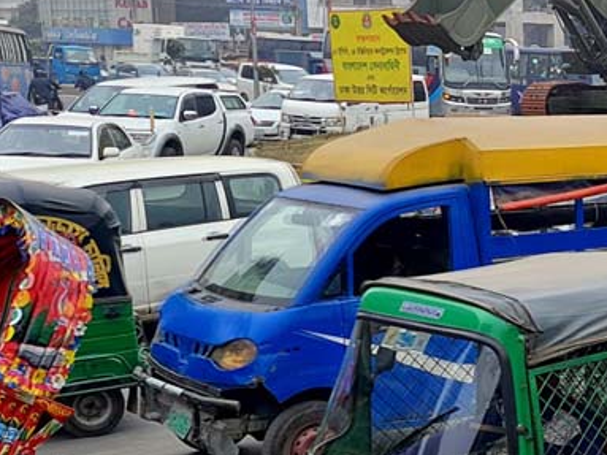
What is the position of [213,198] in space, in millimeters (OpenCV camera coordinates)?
(-765, -242, 11232)

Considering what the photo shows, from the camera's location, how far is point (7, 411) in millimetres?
4847

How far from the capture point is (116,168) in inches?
431

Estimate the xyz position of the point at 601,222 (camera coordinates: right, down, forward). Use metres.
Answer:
(2.26, -0.04, 9.98)

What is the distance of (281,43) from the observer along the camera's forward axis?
194ft

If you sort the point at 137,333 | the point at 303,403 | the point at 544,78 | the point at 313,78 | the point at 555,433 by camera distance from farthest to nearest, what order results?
the point at 544,78 → the point at 313,78 → the point at 137,333 → the point at 303,403 → the point at 555,433

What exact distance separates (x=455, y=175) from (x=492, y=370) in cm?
375

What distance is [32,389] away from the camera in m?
4.83

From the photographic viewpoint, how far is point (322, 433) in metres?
5.01

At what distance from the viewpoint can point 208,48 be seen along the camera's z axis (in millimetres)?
59231

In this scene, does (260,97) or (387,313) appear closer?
(387,313)

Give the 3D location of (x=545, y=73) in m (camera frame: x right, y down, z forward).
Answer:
(9.26, -5.87, 50.25)

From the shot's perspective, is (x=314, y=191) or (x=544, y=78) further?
(x=544, y=78)

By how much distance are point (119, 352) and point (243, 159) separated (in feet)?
10.8

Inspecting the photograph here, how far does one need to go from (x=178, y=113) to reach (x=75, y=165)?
11418 millimetres

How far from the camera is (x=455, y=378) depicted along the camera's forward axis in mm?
4608

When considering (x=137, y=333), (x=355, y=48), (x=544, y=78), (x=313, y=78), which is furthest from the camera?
(x=544, y=78)

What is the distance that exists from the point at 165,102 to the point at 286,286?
51.2 feet

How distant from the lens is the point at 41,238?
5002mm

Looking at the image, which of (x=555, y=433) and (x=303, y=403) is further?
(x=303, y=403)

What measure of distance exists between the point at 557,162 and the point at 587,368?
403 centimetres

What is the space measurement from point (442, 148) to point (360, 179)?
0.54 m

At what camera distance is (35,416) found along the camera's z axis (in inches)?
195
